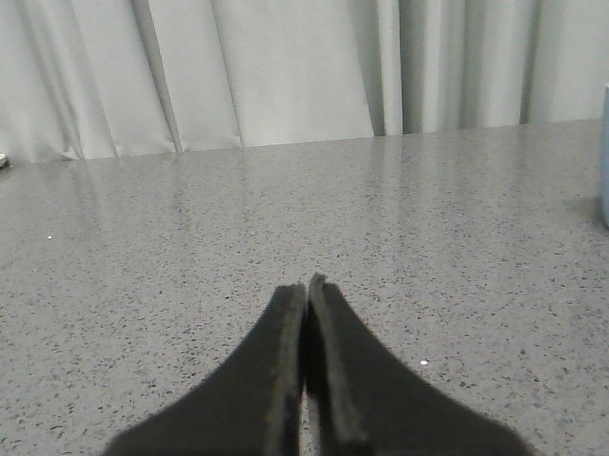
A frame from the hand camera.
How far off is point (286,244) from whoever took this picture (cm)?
37.0 cm

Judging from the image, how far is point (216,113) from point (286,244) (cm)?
35.7 cm

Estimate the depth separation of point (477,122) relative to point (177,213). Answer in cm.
25.6 cm

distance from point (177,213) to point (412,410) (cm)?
41.3 cm

